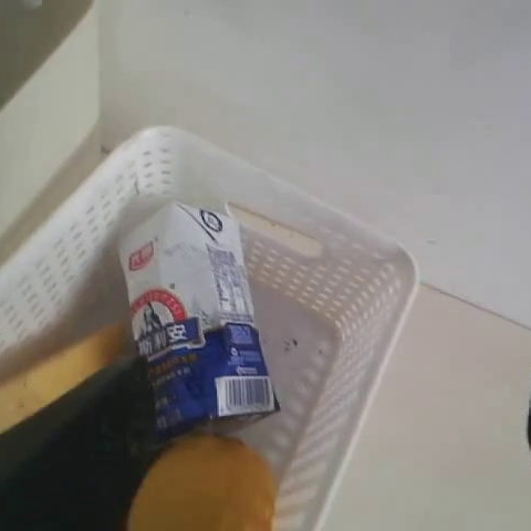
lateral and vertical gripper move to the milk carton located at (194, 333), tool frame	left 62 millimeters, down 42 millimeters
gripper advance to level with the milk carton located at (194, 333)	101 millimeters
